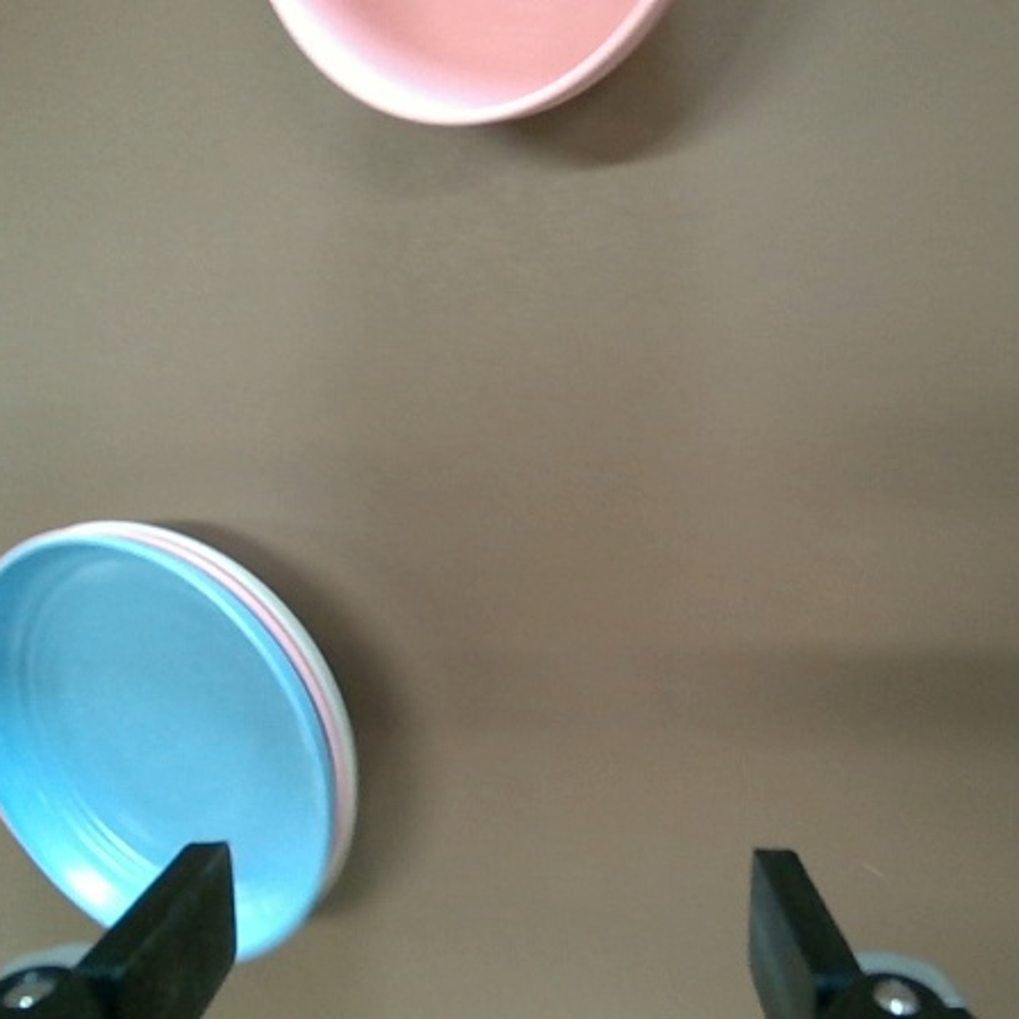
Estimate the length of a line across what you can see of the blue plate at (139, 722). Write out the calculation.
Physical size ≈ 18.8 cm
Edges: (2, 560), (295, 926)
Size in the image = √((295 - 2)² + (926 - 560)²) = 469 px
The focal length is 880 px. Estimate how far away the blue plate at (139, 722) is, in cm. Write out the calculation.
Distance from the camera = focal length · physical size / size in the image = 880 · 18.8 / 469 = 35.3 cm
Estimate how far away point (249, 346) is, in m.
0.343
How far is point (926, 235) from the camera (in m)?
0.258
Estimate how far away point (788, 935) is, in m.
0.121
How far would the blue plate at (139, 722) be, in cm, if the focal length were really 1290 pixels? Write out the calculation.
Distance from the camera = focal length · physical size / size in the image = 1290 · 18.8 / 469 = 51.7 cm
